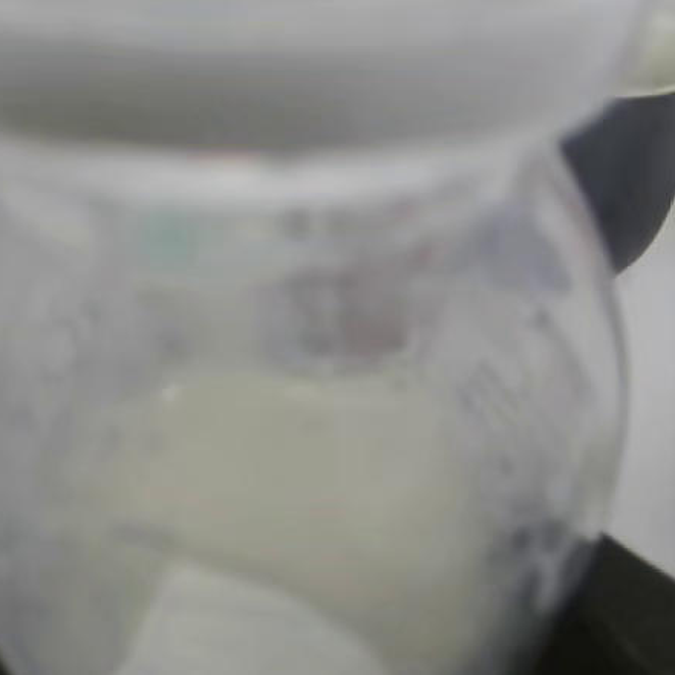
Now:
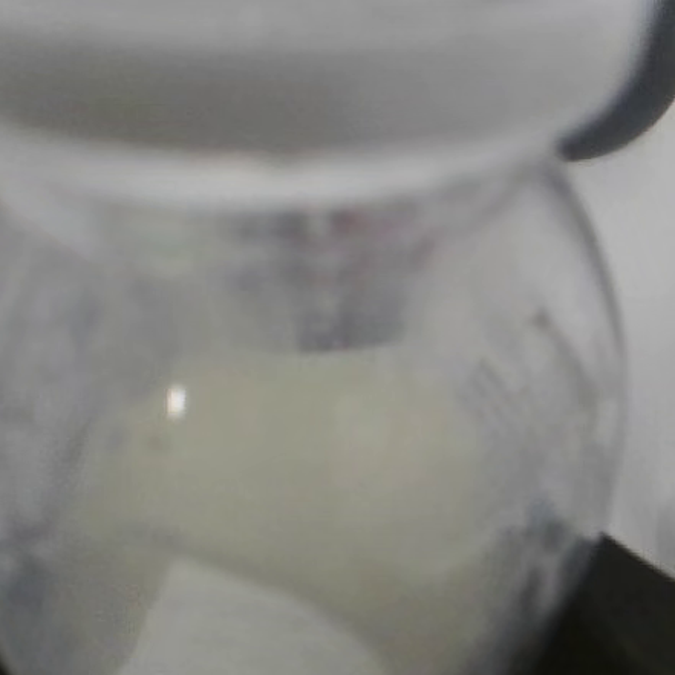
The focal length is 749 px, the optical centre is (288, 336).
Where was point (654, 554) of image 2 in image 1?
hidden
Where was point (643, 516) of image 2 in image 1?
hidden
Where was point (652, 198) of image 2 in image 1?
[629, 330]
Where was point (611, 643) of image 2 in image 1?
on the gripper
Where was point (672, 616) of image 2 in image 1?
on the gripper
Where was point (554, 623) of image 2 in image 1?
on the gripper
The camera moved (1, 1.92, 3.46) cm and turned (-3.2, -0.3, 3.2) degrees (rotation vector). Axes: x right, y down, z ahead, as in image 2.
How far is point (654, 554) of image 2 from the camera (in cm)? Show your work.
In image 1: hidden, so can't triangulate
Estimated depth ~ 16.1 cm
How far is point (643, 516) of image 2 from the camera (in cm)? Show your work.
In image 1: hidden, so can't triangulate
Estimated depth ~ 16.7 cm
